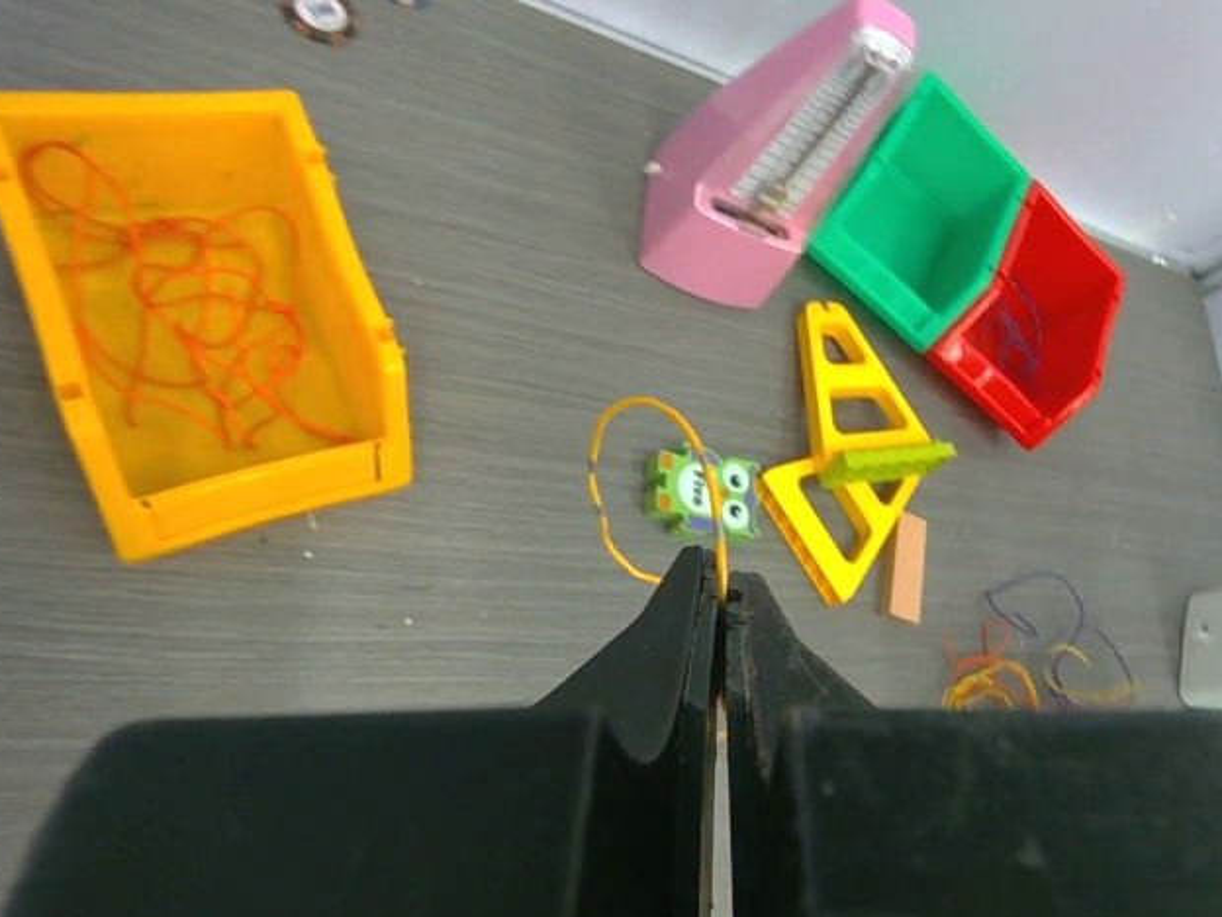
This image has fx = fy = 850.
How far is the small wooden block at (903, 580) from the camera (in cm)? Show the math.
Actual span ≈ 7.3 cm
Edges: (901, 617), (909, 514)
Span in pixels = √((909 − 901)² + (617 − 514)²) = 103 px
Depth = focal length × actual span / span in pixels = 850 × 7.3 / 103 = 60.2 cm
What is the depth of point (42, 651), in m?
0.338
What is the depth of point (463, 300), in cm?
47.8
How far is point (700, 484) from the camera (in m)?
0.502
